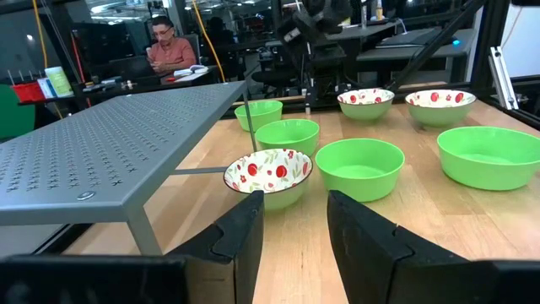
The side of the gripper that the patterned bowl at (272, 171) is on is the left.
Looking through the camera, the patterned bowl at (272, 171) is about 42.7 cm away.
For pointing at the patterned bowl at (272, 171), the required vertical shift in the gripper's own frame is down.
